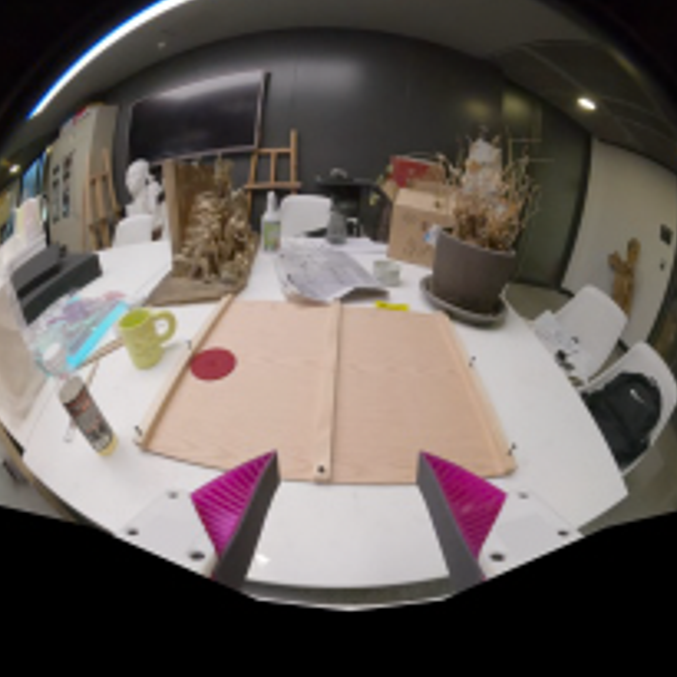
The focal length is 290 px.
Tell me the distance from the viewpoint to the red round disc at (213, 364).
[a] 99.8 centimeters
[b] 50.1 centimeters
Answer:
[b]
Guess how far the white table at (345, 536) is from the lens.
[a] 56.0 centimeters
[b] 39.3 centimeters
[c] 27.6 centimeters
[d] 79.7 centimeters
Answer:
[c]
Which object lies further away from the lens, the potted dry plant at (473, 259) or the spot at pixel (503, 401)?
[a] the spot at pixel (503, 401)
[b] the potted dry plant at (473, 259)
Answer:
[b]
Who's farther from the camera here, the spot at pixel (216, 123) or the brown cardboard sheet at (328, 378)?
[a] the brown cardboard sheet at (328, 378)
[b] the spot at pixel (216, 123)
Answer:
[b]
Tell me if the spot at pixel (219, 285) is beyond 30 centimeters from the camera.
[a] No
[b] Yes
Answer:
[b]
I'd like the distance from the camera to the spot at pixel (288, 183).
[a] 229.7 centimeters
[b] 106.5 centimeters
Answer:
[a]
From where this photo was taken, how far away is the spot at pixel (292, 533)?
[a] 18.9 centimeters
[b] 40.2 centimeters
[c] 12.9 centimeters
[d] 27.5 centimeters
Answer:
[d]
